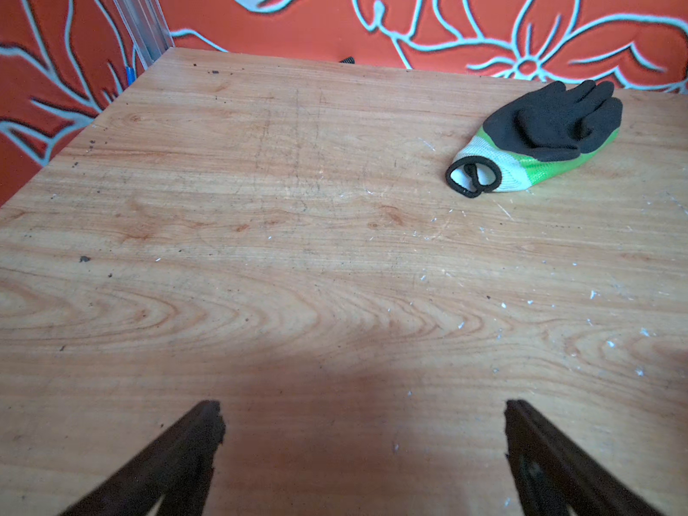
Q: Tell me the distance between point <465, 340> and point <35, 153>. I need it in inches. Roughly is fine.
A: 15 inches.
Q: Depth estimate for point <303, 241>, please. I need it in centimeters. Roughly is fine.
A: 21 centimeters.
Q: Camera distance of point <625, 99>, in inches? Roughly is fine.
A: 14 inches.
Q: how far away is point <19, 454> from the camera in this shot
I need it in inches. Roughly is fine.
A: 6 inches.
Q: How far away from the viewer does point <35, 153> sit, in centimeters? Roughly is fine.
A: 27 centimeters.
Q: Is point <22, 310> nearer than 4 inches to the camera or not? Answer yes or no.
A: No.
